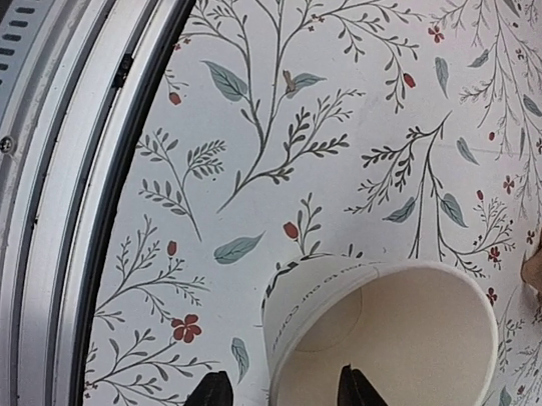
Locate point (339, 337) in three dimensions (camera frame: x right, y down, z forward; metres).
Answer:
(0.040, 0.080, 0.188)

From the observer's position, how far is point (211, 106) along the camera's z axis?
19.3 centimetres

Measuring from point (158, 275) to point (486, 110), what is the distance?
0.265 meters

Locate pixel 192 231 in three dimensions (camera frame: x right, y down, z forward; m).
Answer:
(-0.045, 0.016, 0.191)

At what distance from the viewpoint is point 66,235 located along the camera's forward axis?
17.9 cm

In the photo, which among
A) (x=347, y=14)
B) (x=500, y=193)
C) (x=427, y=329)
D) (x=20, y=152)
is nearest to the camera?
(x=427, y=329)

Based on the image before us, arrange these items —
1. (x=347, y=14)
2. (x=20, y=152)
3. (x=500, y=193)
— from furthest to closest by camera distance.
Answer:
(x=500, y=193)
(x=347, y=14)
(x=20, y=152)

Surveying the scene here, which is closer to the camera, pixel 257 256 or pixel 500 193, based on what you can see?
pixel 257 256

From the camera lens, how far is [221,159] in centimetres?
19.4

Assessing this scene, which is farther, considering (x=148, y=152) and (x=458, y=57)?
(x=458, y=57)

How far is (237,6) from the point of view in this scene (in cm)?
19.6

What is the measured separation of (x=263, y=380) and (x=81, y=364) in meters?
0.119

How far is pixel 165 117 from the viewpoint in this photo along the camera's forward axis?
0.189m

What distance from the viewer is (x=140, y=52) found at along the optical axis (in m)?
0.186

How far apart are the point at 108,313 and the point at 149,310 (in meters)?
0.027

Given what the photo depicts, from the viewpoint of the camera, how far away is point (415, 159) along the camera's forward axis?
8.44 inches

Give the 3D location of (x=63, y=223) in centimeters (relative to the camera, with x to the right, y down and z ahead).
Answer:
(-12.4, 1.2, 17.8)

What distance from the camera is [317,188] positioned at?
203mm

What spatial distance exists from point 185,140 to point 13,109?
0.121 meters

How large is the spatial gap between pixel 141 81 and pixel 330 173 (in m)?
0.128

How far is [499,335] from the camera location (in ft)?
0.752

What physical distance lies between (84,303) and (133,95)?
0.424 feet

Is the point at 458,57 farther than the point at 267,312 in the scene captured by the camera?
Yes
